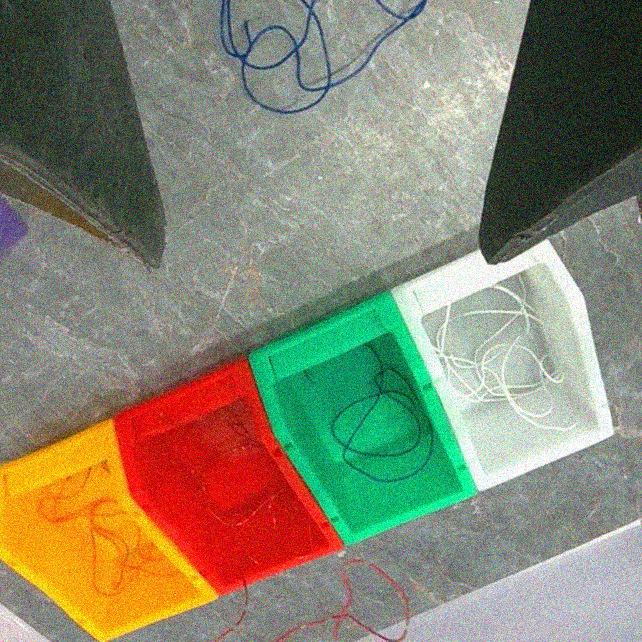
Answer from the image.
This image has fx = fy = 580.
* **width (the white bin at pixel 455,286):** 12.0 cm
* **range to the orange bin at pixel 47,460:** 46.6 cm
